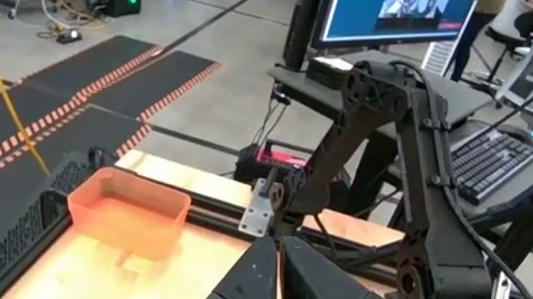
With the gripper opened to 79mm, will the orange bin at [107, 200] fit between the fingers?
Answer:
No
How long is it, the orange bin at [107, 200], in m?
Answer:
Approximately 0.196m
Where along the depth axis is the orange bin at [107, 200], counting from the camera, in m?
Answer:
Approximately 0.795m
